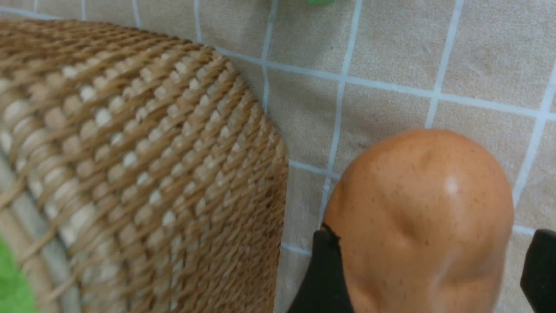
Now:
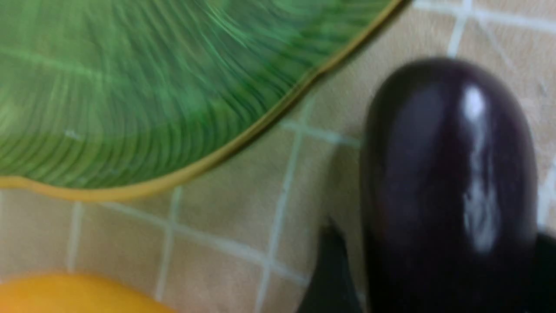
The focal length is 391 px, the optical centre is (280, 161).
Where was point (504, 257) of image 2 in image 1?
moved
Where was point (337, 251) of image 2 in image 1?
on the gripper
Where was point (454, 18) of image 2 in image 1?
out of view
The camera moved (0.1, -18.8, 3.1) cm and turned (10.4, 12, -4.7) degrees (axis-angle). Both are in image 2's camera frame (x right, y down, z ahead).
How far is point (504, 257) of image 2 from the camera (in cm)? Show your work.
Same point in image 1: it moved, so can't triangulate
Depth by eye ≈ 8.8 cm
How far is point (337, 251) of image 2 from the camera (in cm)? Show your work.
Same point in image 1: it moves with the camera, so can't triangulate
Depth by eye ≈ 9.8 cm
